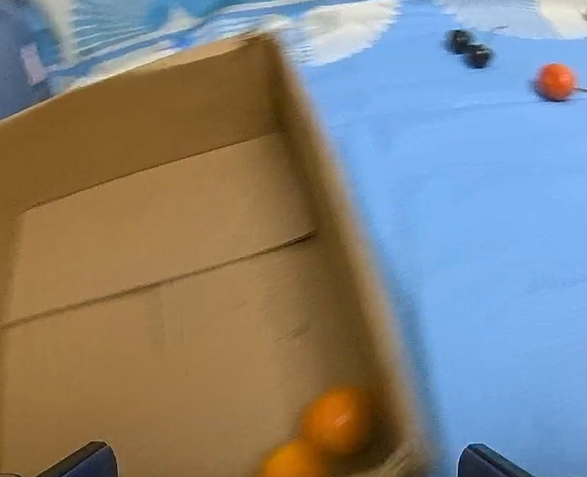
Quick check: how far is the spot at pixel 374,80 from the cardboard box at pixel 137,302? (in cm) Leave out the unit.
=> 33.0
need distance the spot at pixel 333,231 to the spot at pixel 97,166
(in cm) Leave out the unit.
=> 24.5
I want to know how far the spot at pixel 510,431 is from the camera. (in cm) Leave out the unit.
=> 29.4
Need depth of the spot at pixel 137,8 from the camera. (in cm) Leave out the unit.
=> 61.6
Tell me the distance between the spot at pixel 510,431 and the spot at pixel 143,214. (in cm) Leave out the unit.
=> 32.7
